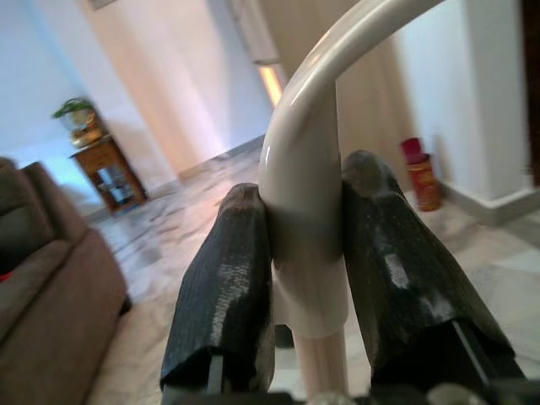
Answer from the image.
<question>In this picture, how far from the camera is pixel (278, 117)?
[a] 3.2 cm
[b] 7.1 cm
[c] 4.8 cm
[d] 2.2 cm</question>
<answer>b</answer>
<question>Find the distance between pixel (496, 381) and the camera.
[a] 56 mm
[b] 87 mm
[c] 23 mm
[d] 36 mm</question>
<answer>b</answer>
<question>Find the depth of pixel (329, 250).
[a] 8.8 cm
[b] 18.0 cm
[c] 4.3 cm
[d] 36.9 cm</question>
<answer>a</answer>
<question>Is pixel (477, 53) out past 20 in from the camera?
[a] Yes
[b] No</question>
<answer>a</answer>
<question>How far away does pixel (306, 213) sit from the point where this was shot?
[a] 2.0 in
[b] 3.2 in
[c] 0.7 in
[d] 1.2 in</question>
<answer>b</answer>
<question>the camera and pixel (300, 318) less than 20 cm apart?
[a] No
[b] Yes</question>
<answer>b</answer>
